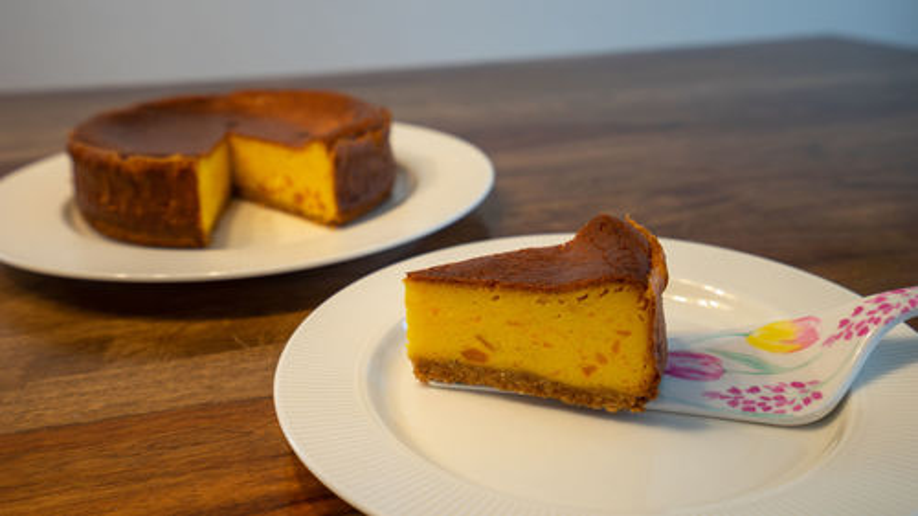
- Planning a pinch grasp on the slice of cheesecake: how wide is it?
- 5.5 centimetres or so.
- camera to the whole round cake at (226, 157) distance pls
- It's 73.4 centimetres away.
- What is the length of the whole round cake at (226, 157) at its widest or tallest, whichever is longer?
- Best guess, 16.8 centimetres.
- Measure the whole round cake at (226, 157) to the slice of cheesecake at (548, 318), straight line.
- Approximately 32.0 centimetres.
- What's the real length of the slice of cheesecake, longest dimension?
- About 9.4 centimetres, I think.
